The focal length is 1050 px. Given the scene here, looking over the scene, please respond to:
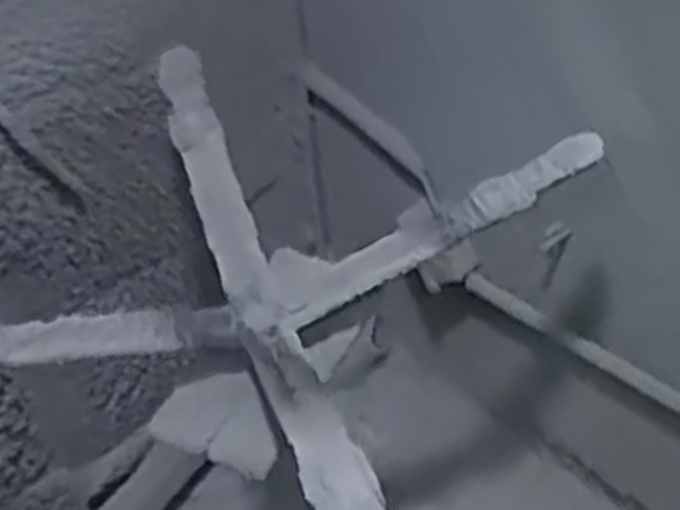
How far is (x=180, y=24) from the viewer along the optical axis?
1.417 meters

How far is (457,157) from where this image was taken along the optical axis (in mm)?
1537

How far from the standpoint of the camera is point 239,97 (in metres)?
1.583

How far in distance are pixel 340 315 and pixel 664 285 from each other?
52.3cm

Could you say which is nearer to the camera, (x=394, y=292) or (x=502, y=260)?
(x=502, y=260)

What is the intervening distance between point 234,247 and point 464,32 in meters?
0.519

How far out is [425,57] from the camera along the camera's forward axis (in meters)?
1.480

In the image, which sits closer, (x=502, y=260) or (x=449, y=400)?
(x=502, y=260)

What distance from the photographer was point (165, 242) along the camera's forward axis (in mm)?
1551

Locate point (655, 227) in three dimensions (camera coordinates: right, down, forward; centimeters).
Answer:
(41.5, -3.6, 135.7)

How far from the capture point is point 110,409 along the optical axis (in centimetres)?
169.3

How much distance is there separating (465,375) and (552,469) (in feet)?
0.656

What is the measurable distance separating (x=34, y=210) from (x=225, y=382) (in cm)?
43.6

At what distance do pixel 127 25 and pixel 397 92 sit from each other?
414 mm

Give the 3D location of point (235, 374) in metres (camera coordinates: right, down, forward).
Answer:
(-0.102, 0.117, 1.048)

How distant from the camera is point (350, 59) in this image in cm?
155.2

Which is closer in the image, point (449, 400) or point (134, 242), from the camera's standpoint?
point (134, 242)

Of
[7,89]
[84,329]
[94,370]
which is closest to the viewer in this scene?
[84,329]

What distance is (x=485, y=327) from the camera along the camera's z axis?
64.41 inches

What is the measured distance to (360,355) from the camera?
1838 millimetres

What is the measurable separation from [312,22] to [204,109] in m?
0.431

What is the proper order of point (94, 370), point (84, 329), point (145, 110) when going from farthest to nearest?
point (94, 370), point (145, 110), point (84, 329)

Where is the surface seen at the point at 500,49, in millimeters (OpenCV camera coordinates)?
(222, -284, 1421)
